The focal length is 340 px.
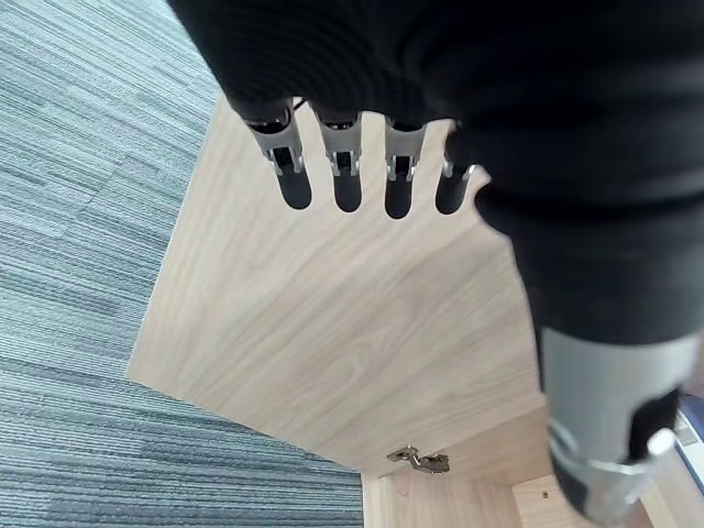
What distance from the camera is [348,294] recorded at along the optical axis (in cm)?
28.8

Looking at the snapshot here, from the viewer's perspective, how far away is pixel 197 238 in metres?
0.270

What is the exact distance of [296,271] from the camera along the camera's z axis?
0.280 metres

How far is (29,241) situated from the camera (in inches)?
18.01

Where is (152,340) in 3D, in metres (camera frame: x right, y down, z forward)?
(-0.214, 0.057, 0.358)

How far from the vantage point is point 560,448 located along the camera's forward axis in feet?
0.258

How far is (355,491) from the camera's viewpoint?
1.816ft

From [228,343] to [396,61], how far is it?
338 mm

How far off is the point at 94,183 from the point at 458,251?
0.592 metres

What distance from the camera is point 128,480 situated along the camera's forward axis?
40.7 cm

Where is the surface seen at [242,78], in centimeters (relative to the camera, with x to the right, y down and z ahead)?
(-2.4, -4.3, 7.1)

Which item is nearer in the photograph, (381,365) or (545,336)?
(545,336)

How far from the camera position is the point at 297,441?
0.487 meters

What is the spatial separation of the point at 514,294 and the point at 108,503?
0.486 meters

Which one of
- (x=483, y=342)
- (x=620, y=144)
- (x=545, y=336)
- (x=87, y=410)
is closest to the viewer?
(x=620, y=144)

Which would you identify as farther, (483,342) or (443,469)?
(443,469)

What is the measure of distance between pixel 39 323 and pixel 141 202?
0.794 feet
